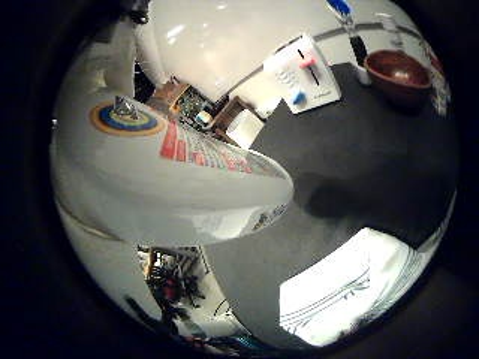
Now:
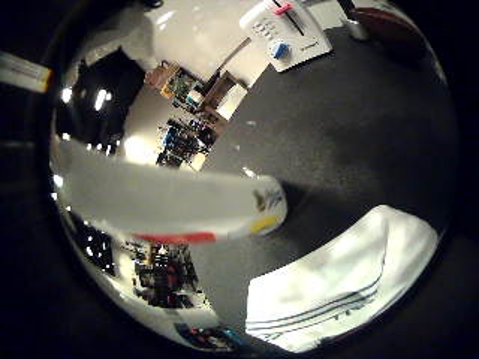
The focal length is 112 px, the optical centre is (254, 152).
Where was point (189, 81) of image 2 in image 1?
[199, 101]
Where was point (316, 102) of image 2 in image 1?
[325, 149]
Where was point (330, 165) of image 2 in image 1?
[333, 198]
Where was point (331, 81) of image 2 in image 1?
[337, 130]
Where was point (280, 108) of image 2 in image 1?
[296, 149]
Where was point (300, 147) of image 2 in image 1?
[313, 184]
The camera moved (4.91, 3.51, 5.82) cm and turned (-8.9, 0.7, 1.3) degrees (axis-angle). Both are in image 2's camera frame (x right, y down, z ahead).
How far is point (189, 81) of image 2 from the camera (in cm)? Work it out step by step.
In image 1: (199, 101)
Lens distortion: too large to triangulate
Depth ≈ 97.5 cm
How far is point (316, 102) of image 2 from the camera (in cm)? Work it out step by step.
In image 1: (325, 149)
Lens distortion: too large to triangulate
Depth ≈ 15.3 cm
